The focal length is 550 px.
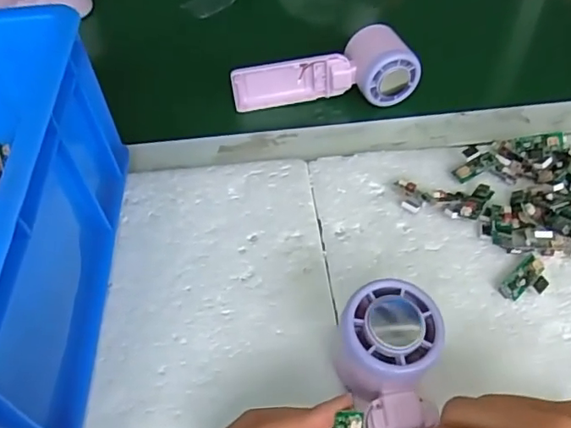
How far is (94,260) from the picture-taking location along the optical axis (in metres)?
0.366

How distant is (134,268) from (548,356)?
279 mm

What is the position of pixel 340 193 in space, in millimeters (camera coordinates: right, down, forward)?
(43, -16, 424)

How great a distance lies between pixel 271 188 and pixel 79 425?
0.682ft

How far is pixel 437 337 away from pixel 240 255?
0.153 metres

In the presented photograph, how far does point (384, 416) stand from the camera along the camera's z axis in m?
0.289

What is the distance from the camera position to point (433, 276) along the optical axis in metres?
0.375

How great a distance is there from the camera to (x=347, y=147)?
18.53 inches

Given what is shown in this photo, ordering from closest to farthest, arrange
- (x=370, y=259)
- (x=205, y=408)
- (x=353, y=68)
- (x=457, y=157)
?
1. (x=205, y=408)
2. (x=370, y=259)
3. (x=457, y=157)
4. (x=353, y=68)

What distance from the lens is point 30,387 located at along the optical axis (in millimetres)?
286

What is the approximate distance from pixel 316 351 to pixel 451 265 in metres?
0.116

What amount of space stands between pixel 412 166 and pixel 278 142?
11.6 centimetres

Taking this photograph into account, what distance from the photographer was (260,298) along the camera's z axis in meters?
0.367

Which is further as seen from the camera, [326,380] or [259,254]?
[259,254]

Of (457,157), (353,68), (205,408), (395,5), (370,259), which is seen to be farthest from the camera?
(395,5)

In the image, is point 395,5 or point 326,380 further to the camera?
point 395,5

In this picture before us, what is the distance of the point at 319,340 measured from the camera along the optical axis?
1.142ft

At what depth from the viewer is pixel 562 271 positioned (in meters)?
0.376

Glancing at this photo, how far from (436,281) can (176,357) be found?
17.8cm

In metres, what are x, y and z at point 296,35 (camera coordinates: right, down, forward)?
(0.014, -0.227, 0.702)

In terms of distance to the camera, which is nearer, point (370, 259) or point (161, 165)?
point (370, 259)

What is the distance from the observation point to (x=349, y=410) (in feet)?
0.902

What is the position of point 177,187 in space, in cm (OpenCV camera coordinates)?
(-8.3, -2.1, 43.0)
